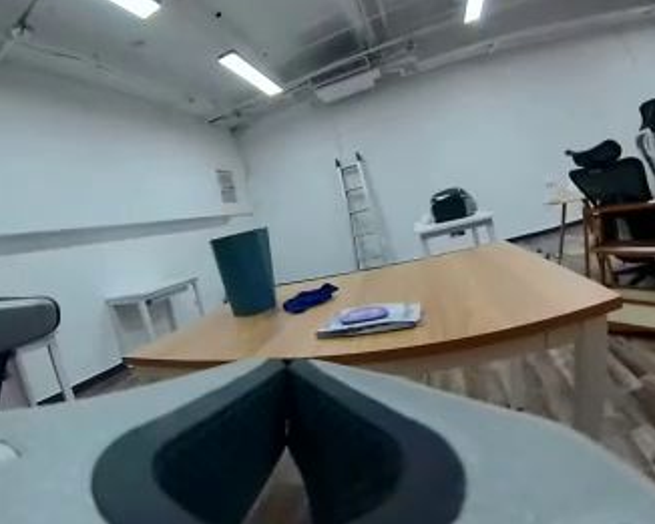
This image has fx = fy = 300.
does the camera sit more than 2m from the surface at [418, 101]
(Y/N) Y
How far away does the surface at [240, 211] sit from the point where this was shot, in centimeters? approx. 475.9cm
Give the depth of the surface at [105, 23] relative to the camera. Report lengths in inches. approx. 70.4in
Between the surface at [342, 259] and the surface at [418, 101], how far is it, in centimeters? approx. 274.9cm
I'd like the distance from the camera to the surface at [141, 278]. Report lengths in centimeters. approx. 293.1cm
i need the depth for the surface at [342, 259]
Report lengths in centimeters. approx. 487.9cm
